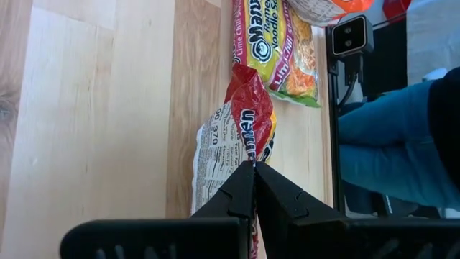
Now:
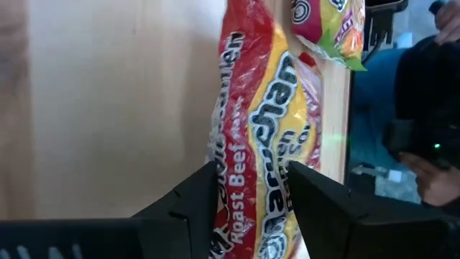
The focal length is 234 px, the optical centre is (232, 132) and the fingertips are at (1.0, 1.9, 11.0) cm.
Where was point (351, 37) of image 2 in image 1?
[294, 80]
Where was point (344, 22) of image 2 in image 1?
[279, 69]
